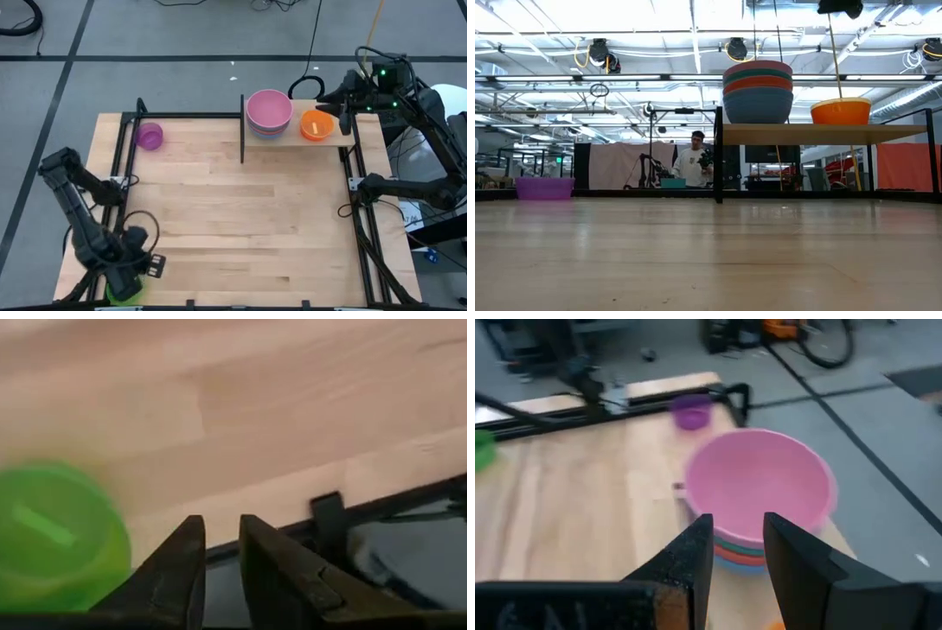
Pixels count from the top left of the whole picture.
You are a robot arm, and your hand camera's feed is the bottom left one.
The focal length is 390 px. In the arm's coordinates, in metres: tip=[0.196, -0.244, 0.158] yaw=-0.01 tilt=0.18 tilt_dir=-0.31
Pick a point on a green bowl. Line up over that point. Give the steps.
Green bowl: pixel (26, 538)
Going straight down, the gripper lands at: (159, 400)
Offset right in the image ≈ -0.097 m
Offset up in the image ≈ -0.088 m
Image right, in the arm's axes = (cos(yaw), sin(yaw)) = (cos(-0.01), sin(-0.01)) = (1.000, -0.010)
Image up, in the arm's axes = (-sin(yaw), cos(yaw)) = (0.010, 1.000)
Move = offset right × image right + offset up × image up = -0.097 × (1.000, -0.010) + (-0.088) × (0.010, 1.000) = (-0.098, -0.087) m
Target = tip + move = (0.196, -0.244) + (-0.098, -0.087) = (0.098, -0.331) m
Distance to move = √((-0.098)² + (-0.087)²) = 0.131 m
Lined up before moving (within 0.02 m)? 0.131 ≥ 0.02, so no
